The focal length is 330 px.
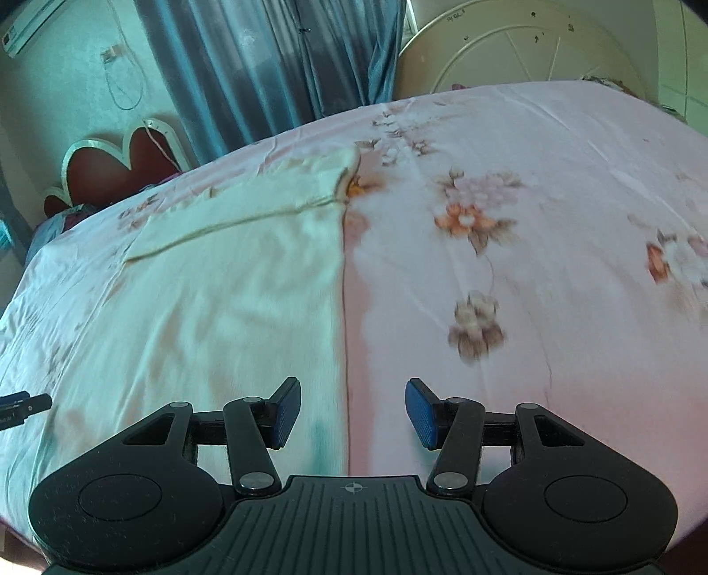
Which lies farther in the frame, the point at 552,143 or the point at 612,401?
the point at 552,143

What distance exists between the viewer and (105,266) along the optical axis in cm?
48.3

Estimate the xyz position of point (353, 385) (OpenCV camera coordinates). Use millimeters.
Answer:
(-1, 51, 209)

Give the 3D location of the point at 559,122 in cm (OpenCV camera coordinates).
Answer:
(34.8, -31.1, 41.6)

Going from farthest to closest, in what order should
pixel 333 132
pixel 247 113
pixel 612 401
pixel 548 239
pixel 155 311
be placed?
pixel 247 113 → pixel 333 132 → pixel 155 311 → pixel 548 239 → pixel 612 401

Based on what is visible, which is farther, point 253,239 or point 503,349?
point 253,239

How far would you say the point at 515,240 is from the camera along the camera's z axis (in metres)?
0.259

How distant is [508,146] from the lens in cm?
39.0

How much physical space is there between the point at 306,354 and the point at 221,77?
1.757 m

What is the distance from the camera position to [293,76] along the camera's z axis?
135.4cm

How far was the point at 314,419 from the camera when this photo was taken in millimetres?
197

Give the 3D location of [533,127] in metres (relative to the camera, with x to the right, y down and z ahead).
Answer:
(0.290, -0.289, 0.421)

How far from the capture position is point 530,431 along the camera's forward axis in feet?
0.236

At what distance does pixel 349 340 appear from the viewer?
23.5 centimetres

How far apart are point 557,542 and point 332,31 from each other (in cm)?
184.3

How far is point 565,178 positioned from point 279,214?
0.352 meters

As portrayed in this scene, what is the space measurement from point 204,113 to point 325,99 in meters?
0.663

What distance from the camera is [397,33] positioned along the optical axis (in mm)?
1199

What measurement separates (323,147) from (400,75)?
1.277 m

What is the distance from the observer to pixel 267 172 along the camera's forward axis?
52.2cm

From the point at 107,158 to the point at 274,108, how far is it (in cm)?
116.0

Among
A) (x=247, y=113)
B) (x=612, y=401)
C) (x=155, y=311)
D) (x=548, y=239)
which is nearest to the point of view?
(x=612, y=401)
